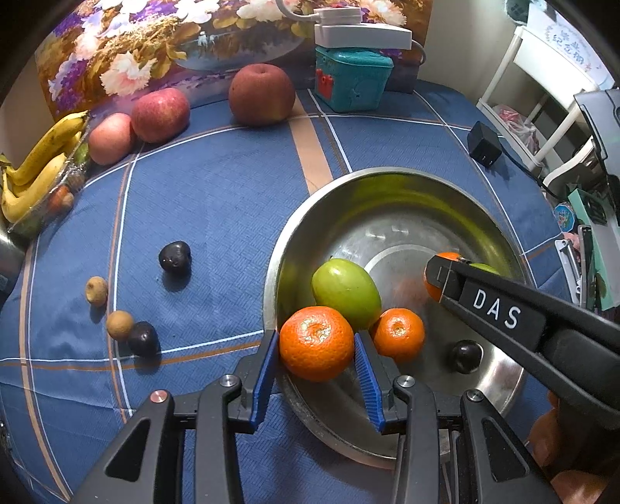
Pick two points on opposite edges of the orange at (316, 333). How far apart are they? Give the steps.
Real size ~ 3.8 cm
Edge pixels: (316, 306), (316, 382)
Apparent size = 382 - 306 = 76 px
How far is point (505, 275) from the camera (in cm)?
17.7
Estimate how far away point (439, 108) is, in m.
0.297
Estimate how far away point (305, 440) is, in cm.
13.8
